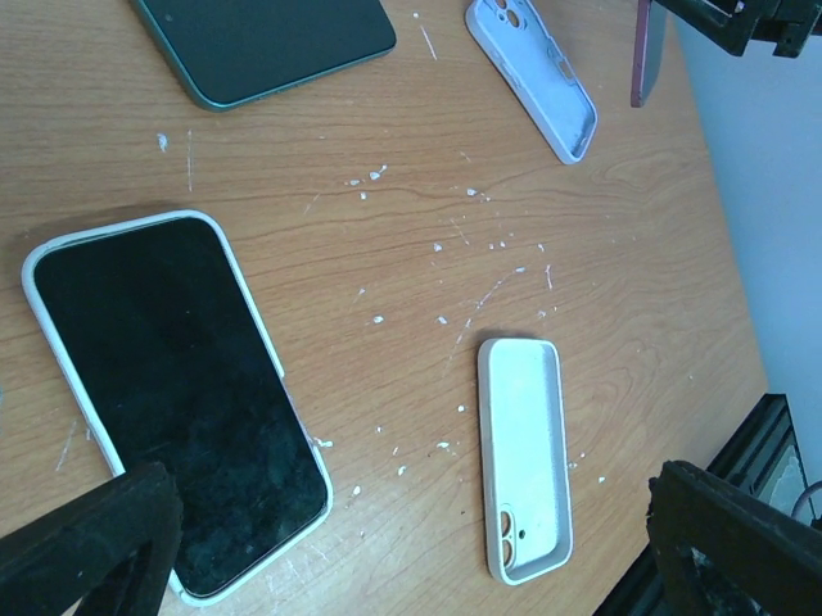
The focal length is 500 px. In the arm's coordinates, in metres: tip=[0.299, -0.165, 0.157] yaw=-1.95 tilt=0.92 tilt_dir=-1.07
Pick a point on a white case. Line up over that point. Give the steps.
White case: at (75, 238)
Where the gripper would land: (193, 457)
Gap right in the image ≈ -0.051 m
Gap up in the image ≈ 0.080 m
Image right, in the arm's axes = (cos(yaw), sin(yaw)) = (cos(-1.95), sin(-1.95)) = (-0.370, -0.929)
Image up, in the arm's axes = (-sin(yaw), cos(yaw)) = (0.929, -0.370)
Move = gap right · image right + gap up · image up = -0.051 · (-0.370, -0.929) + 0.080 · (0.929, -0.370) = (0.093, 0.018) m
Goal = tip + move = (0.299, -0.165) + (0.093, 0.018) = (0.392, -0.147) m
Length of the move = √(0.093² + 0.018²) = 0.095 m
Lined up before moving (within 0.02 m)? 0.095 ≥ 0.02, so no
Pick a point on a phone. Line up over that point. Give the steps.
Phone: at (144, 307)
Where the gripper would land: (193, 457)
Gap right in the image ≈ -0.025 m
Gap up in the image ≈ 0.057 m
Image right, in the arm's axes = (cos(yaw), sin(yaw)) = (cos(-1.95), sin(-1.95)) = (-0.370, -0.929)
Image up, in the arm's axes = (-sin(yaw), cos(yaw)) = (0.929, -0.370)
Move = gap right · image right + gap up · image up = -0.025 · (-0.370, -0.929) + 0.057 · (0.929, -0.370) = (0.062, 0.002) m
Goal = tip + move = (0.299, -0.165) + (0.062, 0.002) = (0.361, -0.163) m
Length of the move = √(0.062² + 0.002²) = 0.062 m
Lined up before moving (within 0.02 m)? 0.062 ≥ 0.02, so no
